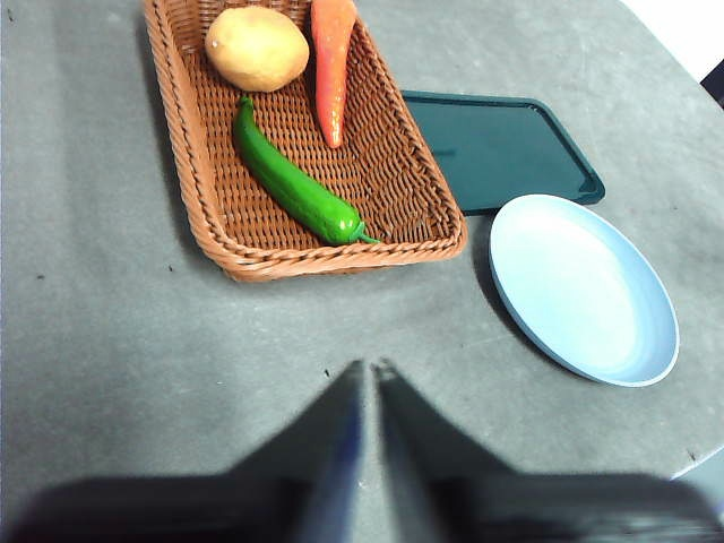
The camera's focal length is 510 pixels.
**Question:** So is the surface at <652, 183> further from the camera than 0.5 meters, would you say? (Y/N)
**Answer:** Y

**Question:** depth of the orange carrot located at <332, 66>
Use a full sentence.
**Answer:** The camera is separated from the orange carrot located at <332, 66> by 0.436 meters.

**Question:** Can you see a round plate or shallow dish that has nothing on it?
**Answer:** Yes, a pale blue one.

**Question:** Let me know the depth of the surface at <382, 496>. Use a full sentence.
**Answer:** The surface at <382, 496> lies at roughly 0.309 meters from the camera.

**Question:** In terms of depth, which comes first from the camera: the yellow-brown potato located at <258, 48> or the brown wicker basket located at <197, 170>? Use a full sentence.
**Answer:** Of the yellow-brown potato located at <258, 48> and the brown wicker basket located at <197, 170>, the shallower in depth is the brown wicker basket.

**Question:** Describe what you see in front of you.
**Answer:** A brown wicker basket on a grey surface holds a potato, an orange carrot and a green pepper. To its right are a dark green tray and a round, pale blue dish, both empty. My dark gripper fingers are blurry at the bottom of the view.

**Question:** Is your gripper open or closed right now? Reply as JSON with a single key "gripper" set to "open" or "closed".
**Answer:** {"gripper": "closed"}

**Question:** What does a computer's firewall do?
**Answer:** It filters network traffic to block unwanted connections.

